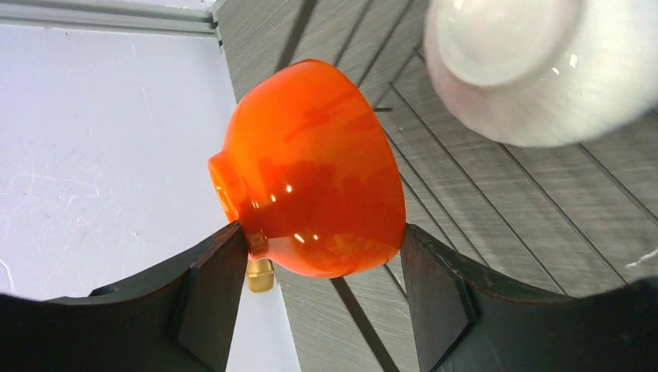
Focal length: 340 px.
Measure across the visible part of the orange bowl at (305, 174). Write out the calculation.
True size ≈ 8.5 cm
Edge pixels: (267, 80), (345, 274)
Size in the image = √((345 − 267)² + (274 − 80)²) = 209 px
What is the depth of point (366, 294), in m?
0.370
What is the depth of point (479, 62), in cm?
13.7
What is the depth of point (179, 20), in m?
0.502
